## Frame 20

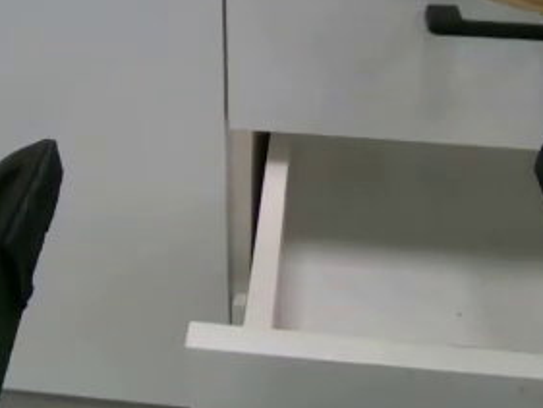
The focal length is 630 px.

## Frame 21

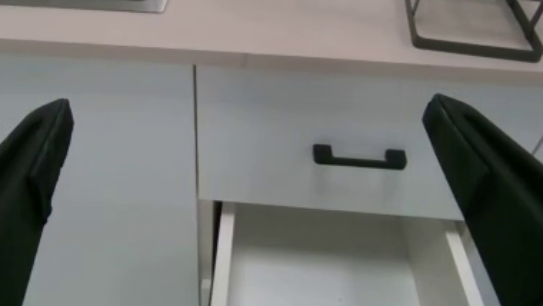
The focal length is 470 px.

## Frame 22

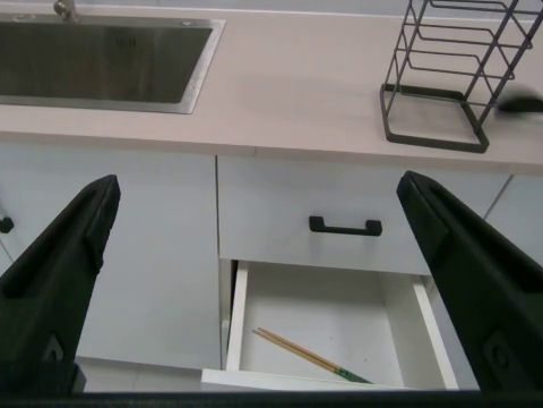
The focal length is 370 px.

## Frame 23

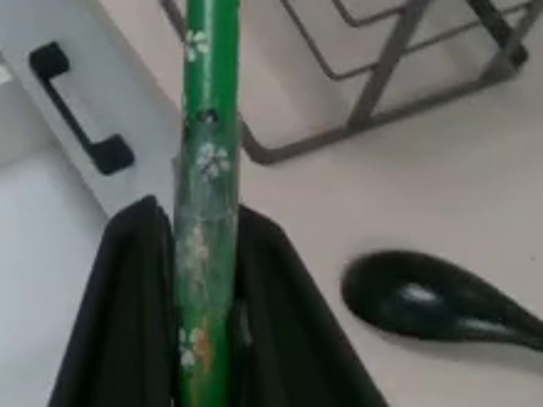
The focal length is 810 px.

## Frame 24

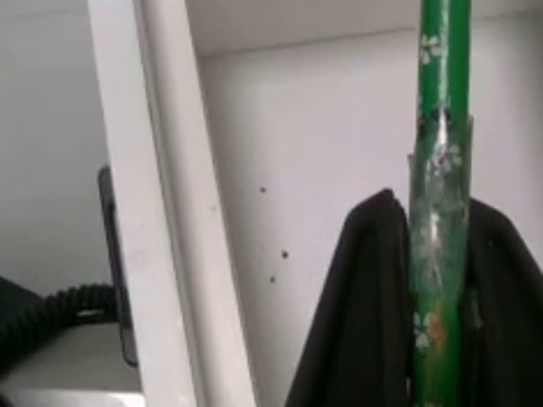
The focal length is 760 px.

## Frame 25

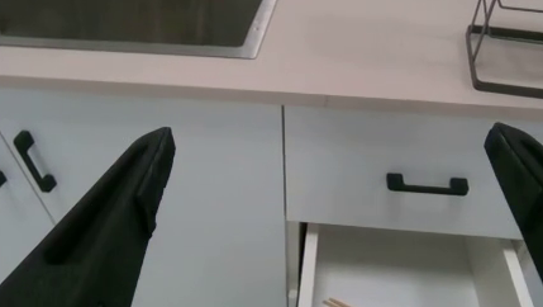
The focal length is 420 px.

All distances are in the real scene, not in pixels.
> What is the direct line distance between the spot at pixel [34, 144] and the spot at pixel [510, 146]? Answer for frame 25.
It comes to 24.0 in.
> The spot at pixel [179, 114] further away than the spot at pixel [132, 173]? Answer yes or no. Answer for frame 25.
Yes.
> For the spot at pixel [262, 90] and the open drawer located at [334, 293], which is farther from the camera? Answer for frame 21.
It's the open drawer located at [334, 293].
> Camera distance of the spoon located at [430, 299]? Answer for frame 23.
That's 12.9 in.
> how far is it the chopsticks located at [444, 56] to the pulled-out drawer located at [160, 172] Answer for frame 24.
Looks like 7.4 in.
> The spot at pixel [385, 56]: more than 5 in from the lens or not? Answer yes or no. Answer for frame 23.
Yes.
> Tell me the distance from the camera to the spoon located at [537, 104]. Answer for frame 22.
21.9 in from the camera.
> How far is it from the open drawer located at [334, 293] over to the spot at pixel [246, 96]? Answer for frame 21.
Best guess: 14.9 in.
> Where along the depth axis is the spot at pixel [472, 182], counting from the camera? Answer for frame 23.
It's roughly 15.4 in from the lens.
